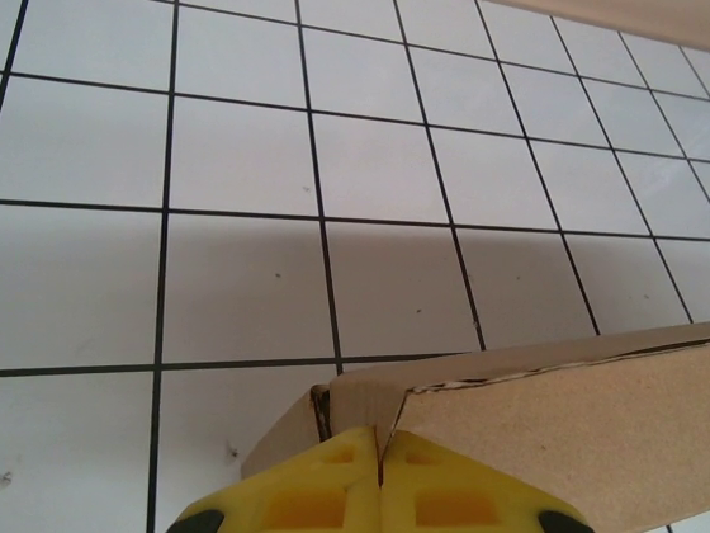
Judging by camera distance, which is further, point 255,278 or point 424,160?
point 424,160

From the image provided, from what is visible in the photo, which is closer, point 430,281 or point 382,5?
point 430,281

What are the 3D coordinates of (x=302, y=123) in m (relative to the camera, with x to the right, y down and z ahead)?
(-0.039, -0.107, 0.380)

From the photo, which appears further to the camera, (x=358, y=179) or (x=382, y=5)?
(x=382, y=5)

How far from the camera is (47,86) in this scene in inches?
13.06

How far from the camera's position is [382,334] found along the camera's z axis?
1.024ft

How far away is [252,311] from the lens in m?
0.296

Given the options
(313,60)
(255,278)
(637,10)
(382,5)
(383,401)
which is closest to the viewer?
(383,401)

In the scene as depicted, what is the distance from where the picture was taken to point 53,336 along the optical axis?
0.259 m

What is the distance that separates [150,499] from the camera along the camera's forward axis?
0.773 ft

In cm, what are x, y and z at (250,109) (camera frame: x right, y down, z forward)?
(-7.7, -11.5, 37.2)

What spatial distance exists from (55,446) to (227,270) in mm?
124

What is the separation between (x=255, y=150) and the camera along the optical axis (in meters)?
0.355

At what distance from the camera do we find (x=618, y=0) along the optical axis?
0.601 metres

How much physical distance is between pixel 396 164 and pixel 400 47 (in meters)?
0.142

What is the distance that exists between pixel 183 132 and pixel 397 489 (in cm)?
32.5

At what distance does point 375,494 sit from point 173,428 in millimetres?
214

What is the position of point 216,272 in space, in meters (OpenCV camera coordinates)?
(-0.083, 0.003, 0.302)

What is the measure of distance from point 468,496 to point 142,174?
30.5 cm

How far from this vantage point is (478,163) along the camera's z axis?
414 mm

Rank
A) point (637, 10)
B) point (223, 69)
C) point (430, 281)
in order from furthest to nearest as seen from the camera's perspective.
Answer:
point (637, 10) > point (223, 69) > point (430, 281)

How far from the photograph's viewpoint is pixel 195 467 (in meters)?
0.247

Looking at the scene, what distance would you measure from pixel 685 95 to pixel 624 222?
0.261 metres
